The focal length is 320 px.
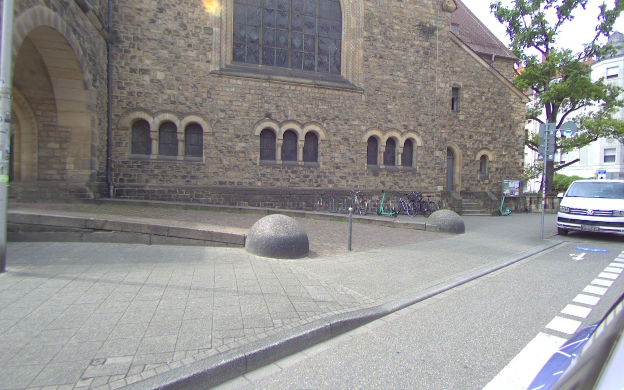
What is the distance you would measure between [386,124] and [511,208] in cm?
825

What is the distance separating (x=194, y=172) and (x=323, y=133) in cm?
606

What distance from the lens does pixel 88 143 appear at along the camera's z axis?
440 inches

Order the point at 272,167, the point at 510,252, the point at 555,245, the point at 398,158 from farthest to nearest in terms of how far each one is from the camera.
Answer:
the point at 398,158 → the point at 272,167 → the point at 555,245 → the point at 510,252

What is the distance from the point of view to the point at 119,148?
12.9 meters

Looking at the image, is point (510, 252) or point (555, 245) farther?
point (555, 245)

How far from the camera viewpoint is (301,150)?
595 inches

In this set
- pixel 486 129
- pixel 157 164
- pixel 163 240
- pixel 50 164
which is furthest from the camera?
pixel 486 129

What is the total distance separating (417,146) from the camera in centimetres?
1681

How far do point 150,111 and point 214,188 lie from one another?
3.92 metres

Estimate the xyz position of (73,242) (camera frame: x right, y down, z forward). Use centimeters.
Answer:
(-459, 97, 631)

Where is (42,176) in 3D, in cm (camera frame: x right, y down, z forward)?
(-887, -48, 1080)

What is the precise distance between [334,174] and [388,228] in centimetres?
540

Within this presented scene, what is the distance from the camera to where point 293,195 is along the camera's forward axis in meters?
14.8

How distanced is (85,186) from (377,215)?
11.2 meters

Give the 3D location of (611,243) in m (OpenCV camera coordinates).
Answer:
(8.82, 1.46, 9.38)

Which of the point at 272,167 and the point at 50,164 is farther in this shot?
the point at 272,167

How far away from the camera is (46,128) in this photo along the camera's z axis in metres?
10.8

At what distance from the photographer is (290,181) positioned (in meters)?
14.9

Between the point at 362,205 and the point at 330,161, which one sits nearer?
the point at 362,205

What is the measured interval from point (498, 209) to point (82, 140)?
18.5m

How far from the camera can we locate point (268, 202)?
47.7 ft

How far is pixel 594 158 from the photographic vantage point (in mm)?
43811
